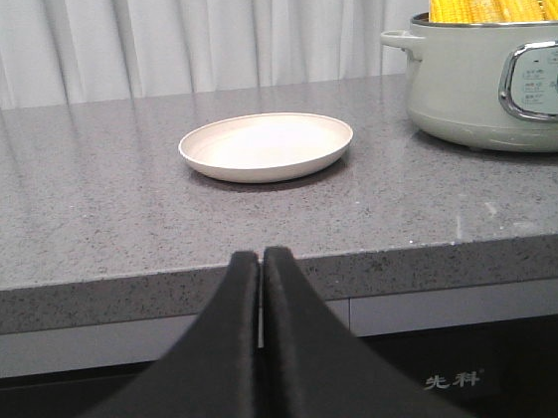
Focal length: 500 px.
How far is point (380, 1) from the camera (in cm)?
94.0
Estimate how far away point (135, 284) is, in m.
0.369
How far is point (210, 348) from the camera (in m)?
0.076
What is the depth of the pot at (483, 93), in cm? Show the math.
True size ≈ 12.2 cm
Edge pixels: (482, 148), (486, 23)
Apparent size = √((486 - 482)² + (148 - 23)²) = 125 px
Depth = focal length · true size / apparent size = 500 · 12.2 / 125 = 48.8 cm
